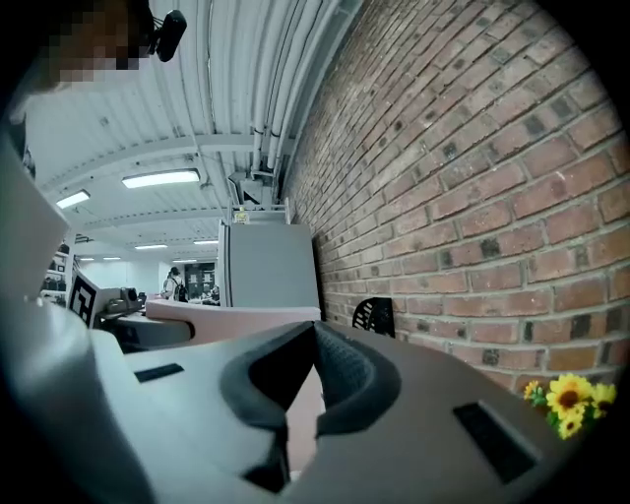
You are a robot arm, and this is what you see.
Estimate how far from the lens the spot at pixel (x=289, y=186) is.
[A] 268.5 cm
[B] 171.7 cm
B
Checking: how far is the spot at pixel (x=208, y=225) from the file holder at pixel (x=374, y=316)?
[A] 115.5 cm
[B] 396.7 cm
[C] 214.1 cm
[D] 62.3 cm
B
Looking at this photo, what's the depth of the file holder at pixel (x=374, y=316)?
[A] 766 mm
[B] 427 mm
B
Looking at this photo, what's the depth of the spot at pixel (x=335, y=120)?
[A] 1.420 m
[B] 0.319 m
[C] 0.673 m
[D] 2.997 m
C
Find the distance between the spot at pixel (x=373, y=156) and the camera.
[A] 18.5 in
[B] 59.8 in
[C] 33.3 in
A
